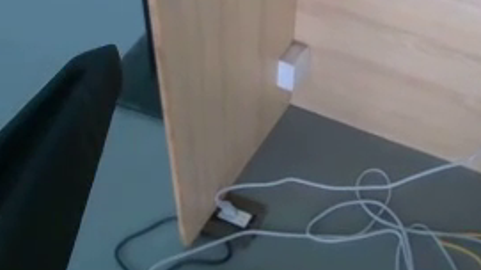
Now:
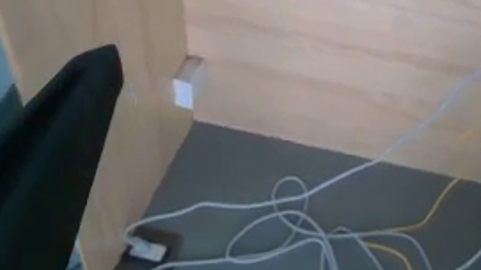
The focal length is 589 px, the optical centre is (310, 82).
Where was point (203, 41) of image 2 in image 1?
[310, 28]
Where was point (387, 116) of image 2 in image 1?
[479, 121]
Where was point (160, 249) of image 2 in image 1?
[246, 216]
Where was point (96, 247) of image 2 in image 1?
[192, 204]
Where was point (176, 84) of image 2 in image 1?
[280, 65]
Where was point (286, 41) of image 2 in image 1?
[389, 36]
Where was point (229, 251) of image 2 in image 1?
[310, 228]
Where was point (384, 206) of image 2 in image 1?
[464, 210]
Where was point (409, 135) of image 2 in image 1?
out of view
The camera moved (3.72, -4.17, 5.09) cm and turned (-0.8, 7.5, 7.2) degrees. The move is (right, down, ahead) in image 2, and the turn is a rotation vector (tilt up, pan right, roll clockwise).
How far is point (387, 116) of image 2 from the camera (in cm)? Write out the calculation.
Same point in image 1: (479, 121)
Lens distortion: small
Corrected for the turn = (479, 121) rotated by (0.8, -7.5, -7.2) degrees = (401, 96)
Shift in y = 96 - 116 = -20 px
Pixels from centre = 96 - 82 = 14 px
Depth = (focal length · move down - pixels from centre · move ahead) / shift = (589 · (-4.17) - 14 · 5.09) / (-20) = (-2456.13 - 71.26) / (-20) = -2527.39 / (-20) = 126.4 cm
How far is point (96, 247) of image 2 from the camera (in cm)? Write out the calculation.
Same point in image 1: (192, 204)
Lens distortion: small
Corrected for the turn = (192, 204) rotated by (0.8, -7.5, -7.2) degrees = (126, 219)
Shift in x = 126 - 96 = 30 px
Pixels from centre = 126 - 310 = -184 px
Depth = (focal length · move right - pixels from centre · move ahead) / shift = (589 · 3.72 - (-184) · 5.09) / 30 = (2191.08 - (-936.56)) / 30 = 3127.64 / 30 = 104.3 cm
